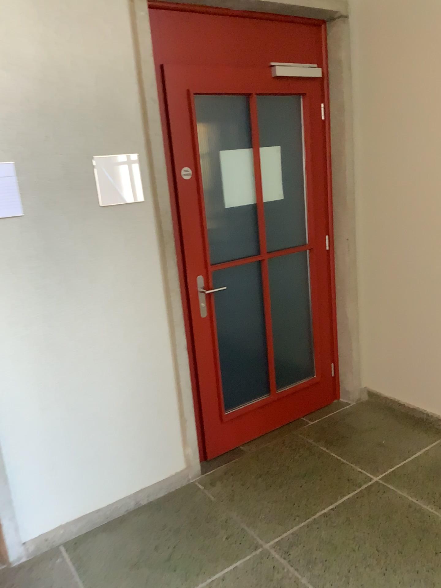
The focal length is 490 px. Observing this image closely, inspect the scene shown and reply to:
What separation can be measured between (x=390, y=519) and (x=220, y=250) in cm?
154

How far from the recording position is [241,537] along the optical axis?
7.17 ft

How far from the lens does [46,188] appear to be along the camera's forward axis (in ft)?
6.70

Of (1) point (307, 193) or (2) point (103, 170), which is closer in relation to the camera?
(2) point (103, 170)

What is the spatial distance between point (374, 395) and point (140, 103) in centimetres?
238

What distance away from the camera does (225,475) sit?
2.66m

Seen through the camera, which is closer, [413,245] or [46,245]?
[46,245]

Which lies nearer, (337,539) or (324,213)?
(337,539)

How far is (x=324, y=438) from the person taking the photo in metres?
2.90

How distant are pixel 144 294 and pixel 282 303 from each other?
0.98m

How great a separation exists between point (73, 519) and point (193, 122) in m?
2.00

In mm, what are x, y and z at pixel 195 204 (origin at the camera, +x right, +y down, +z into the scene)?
(-124, -425, 2510)

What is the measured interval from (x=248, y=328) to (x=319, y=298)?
1.91 feet

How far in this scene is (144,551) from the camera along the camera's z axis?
7.09ft

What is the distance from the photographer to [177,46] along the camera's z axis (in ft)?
7.73

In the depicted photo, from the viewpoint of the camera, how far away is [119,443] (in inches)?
94.7

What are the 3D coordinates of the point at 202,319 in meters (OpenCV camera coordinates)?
(-0.09, 0.17, 2.64)

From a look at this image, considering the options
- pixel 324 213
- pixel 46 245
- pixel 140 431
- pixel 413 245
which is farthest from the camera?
pixel 324 213

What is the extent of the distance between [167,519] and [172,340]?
2.81 ft

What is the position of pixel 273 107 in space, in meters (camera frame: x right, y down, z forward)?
(0.30, -1.00, 2.72)

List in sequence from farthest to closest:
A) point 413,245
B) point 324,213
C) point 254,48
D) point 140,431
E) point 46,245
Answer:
point 324,213, point 413,245, point 254,48, point 140,431, point 46,245

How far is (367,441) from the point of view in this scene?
2834 millimetres

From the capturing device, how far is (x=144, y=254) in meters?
2.34
